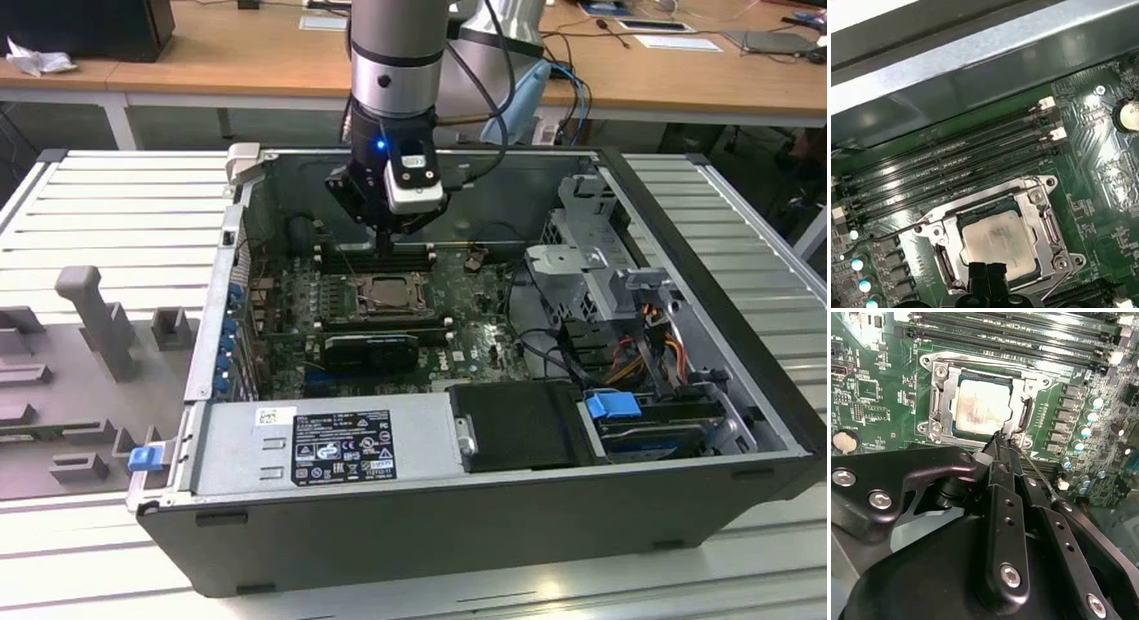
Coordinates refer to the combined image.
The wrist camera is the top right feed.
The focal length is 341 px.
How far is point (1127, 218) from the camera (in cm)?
22.5
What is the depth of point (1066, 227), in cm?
22.6
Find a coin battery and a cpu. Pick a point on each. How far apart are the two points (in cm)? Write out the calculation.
Coin battery: pixel (1134, 116), depth ≈ 22.0 cm
Cpu: pixel (992, 238), depth ≈ 21.9 cm
Difference across the image ≈ 12.2 cm
Depth difference = 22.0 − 21.9 = 0.1 cm
Distance = √(difference across the image² + depth difference²) = √(12.2² + 0.1²) = 12.2 cm
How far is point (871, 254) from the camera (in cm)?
22.9
